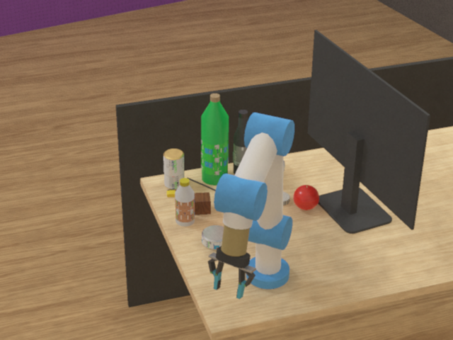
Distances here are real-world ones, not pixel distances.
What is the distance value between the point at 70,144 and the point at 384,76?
1.918 m

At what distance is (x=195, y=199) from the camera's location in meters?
2.921

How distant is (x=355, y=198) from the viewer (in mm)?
2905

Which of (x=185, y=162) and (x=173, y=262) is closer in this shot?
(x=185, y=162)

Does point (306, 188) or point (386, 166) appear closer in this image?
point (386, 166)

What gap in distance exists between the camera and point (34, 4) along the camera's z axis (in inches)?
235.59

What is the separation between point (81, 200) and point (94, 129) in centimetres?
66.5

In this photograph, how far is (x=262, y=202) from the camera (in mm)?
2272

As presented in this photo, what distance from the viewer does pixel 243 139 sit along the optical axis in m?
3.054

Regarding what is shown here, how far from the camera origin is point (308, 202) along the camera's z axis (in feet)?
9.583

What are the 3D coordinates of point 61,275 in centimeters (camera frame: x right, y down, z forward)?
(-69.5, 44.7, 393.9)

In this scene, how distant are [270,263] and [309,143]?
1.098 m

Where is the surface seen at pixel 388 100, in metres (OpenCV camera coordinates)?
(0.456, -0.194, 2.629)

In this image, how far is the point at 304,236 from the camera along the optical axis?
9.336ft

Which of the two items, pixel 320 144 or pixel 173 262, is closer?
pixel 320 144

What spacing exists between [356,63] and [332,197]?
0.485 metres

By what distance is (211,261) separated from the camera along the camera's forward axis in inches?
92.63
